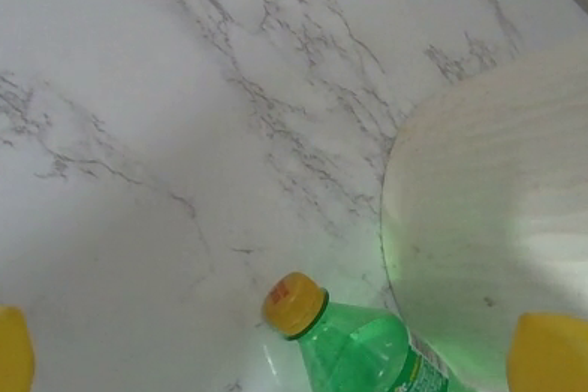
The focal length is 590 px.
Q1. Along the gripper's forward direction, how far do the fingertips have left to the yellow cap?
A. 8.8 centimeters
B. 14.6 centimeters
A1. B.

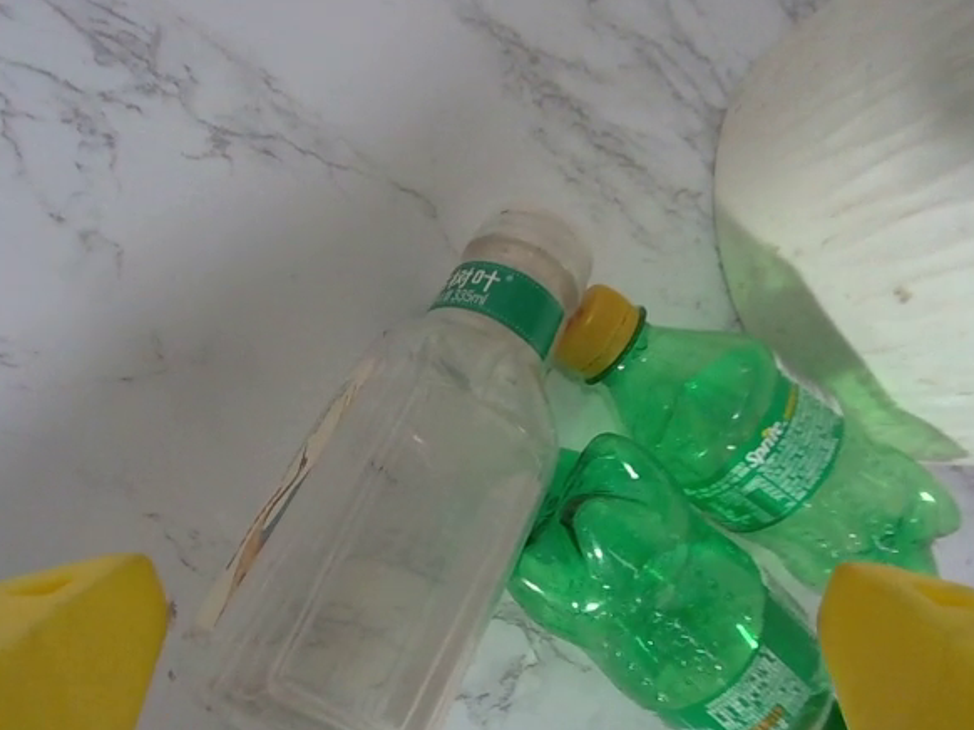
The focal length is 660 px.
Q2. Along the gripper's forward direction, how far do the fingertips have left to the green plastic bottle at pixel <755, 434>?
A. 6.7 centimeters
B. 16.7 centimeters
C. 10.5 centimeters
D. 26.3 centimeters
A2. C.

